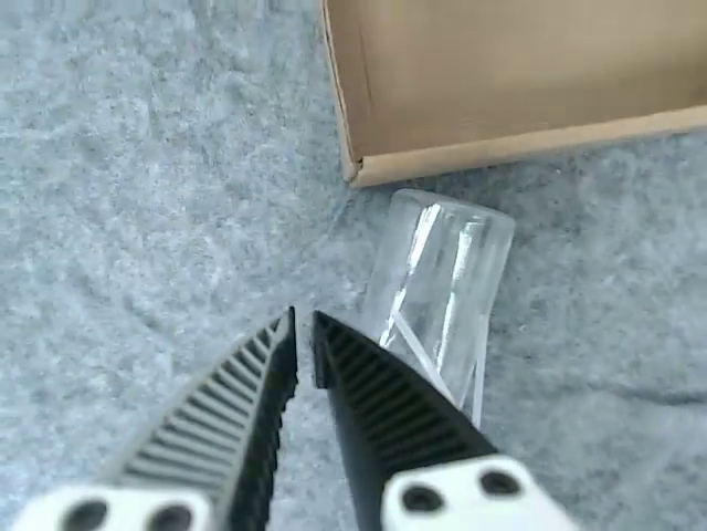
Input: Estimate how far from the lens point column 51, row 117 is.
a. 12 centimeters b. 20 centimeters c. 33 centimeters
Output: b.
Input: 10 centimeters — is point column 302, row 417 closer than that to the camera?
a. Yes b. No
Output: b.
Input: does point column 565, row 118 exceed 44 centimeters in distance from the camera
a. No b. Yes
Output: a.
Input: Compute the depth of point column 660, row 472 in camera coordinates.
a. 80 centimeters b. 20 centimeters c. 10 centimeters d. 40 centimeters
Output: b.
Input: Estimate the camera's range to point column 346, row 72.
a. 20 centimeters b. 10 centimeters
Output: a.
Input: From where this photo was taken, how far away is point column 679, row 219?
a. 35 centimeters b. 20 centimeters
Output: b.
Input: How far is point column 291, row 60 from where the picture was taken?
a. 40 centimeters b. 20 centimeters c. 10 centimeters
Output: b.
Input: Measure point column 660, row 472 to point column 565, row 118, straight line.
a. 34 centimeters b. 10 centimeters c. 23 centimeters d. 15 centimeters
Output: d.
